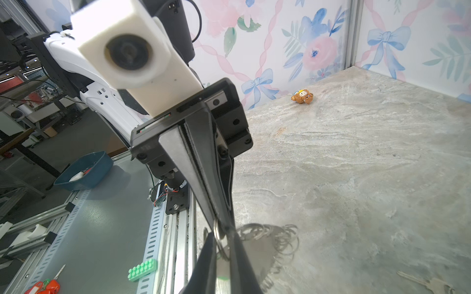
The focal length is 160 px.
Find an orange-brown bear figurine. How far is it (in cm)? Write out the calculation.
Location: (303, 97)
Edges: (293, 95), (312, 97)
Apparent span = sqrt((312 - 293)^2 + (97 - 95)^2) = 19 px
Physical span ≈ 6.5 cm
Distance = focal length * physical span / apparent span = 160 * 6.5 / 19 = 54.7 cm
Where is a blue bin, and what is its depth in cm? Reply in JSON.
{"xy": [102, 168], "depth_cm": 71.9}
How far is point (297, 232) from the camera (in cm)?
32.5
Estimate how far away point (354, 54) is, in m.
0.68
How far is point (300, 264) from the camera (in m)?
0.29
